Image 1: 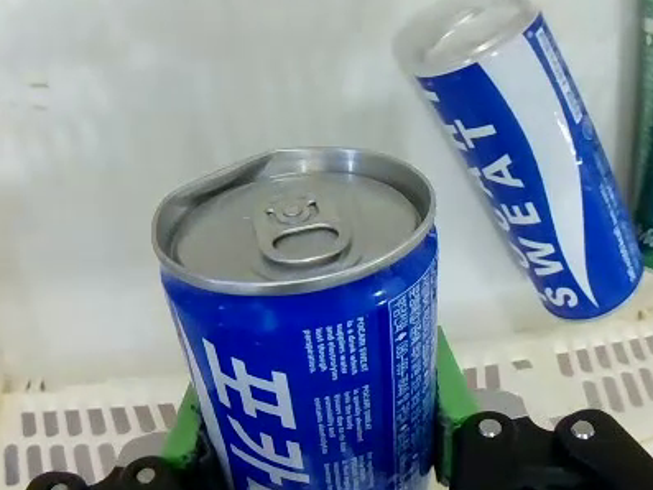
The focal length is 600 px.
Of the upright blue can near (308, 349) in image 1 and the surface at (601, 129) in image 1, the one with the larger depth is the surface at (601, 129) in image 1.
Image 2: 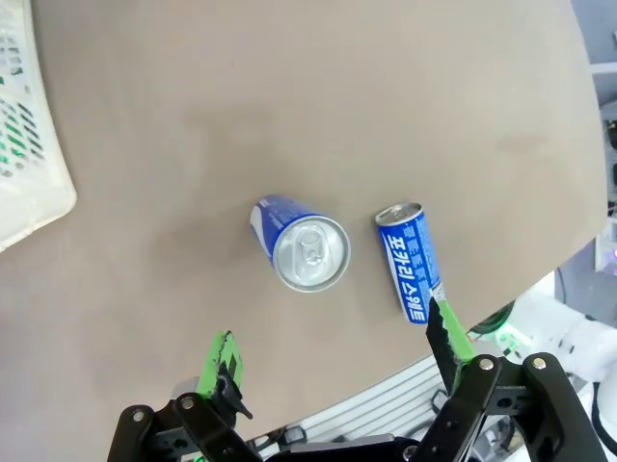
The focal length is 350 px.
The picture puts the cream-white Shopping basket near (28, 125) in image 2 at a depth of 21 cm.
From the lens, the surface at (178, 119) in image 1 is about 22 cm away.
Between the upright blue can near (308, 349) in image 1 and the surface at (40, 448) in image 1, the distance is 20 cm.
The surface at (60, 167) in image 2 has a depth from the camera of 26 cm.
